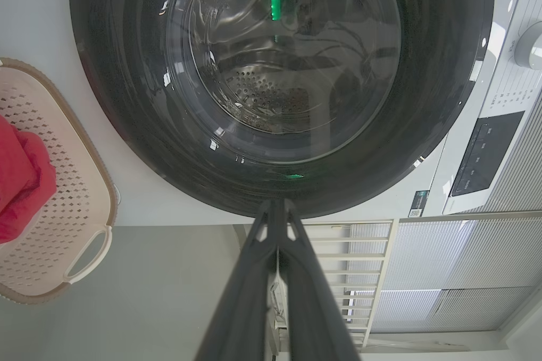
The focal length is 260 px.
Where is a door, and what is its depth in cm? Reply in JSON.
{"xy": [149, 137], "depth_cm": 38.9}
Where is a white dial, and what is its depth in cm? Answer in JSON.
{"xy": [537, 44], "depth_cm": 35.0}
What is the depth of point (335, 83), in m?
0.400
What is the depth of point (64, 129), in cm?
40.9
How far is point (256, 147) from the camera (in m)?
0.452
